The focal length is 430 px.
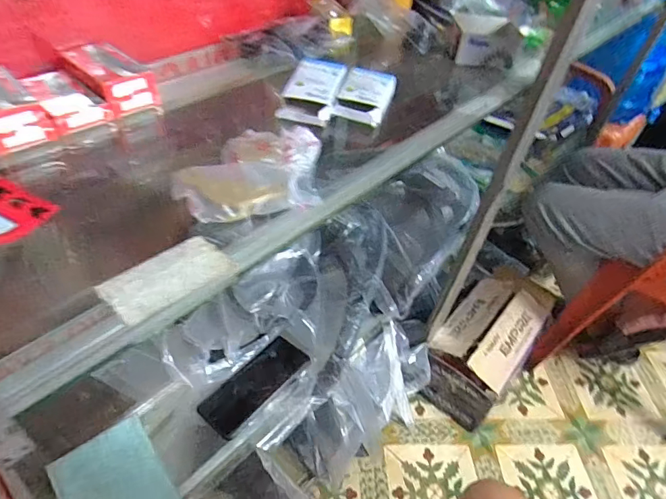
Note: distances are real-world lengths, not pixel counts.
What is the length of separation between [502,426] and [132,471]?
0.888m

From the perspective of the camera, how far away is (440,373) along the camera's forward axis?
1.026 metres

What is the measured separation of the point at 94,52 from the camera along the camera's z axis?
0.483 meters

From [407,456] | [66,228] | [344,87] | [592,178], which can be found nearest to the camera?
[344,87]

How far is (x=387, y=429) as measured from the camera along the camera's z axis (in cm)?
106.6

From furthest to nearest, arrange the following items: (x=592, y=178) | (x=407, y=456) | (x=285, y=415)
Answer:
(x=592, y=178) > (x=407, y=456) > (x=285, y=415)

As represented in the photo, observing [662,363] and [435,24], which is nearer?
[435,24]

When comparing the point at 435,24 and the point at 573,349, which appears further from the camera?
the point at 573,349

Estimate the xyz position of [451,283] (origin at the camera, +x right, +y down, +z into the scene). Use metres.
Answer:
(0.244, 0.070, 0.895)

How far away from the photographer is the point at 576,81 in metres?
1.292

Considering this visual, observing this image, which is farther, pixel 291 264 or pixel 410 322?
pixel 410 322

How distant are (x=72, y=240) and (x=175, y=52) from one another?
42.5 centimetres

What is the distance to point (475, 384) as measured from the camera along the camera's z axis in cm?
96.3

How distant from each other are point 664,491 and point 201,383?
1099mm

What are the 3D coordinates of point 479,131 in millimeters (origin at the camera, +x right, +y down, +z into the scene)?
(405, -325, 1198)

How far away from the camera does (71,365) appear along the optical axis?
28.2 centimetres

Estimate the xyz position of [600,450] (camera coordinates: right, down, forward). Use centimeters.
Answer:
(65.7, 49.4, 106.3)

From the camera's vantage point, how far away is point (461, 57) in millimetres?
649

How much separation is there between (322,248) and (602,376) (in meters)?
0.963

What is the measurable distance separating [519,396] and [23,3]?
131.9 centimetres

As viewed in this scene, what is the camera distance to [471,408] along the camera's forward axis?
3.386 ft

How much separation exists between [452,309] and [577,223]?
1.145 feet

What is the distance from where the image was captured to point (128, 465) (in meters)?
0.562
